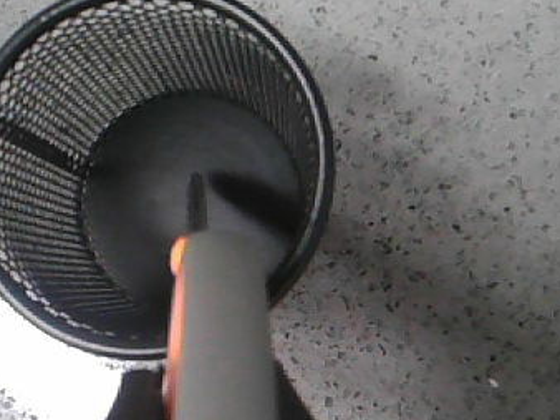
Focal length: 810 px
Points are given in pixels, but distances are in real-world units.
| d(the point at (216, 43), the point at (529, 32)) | 12.6 cm. |
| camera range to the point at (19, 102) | 20.5 cm. |
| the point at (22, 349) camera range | 27.9 cm. |
